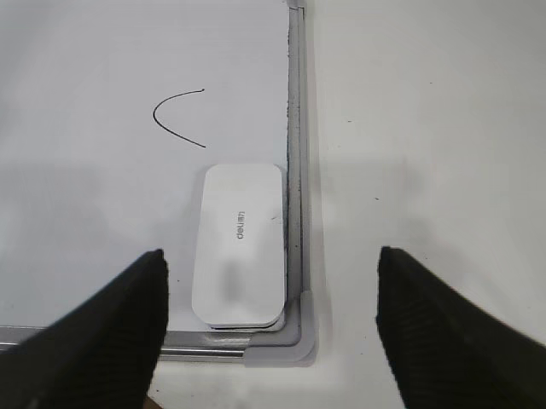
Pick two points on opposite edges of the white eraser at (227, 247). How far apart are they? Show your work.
Actual size ≈ 6.0 cm
Edges: (195, 247), (285, 247)
Size in the image = 285 − 195 = 90 px
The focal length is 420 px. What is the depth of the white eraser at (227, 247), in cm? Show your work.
Depth = focal length × actual size ÷ size in the image = 420 × 6.0 ÷ 90 = 28.0 cm
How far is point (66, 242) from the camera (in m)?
0.321
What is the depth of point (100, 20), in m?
0.487
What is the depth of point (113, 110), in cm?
40.3
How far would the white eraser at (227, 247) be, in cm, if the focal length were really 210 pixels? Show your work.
Depth = focal length × actual size ÷ size in the image = 210 × 6.0 ÷ 90 = 14.0 cm
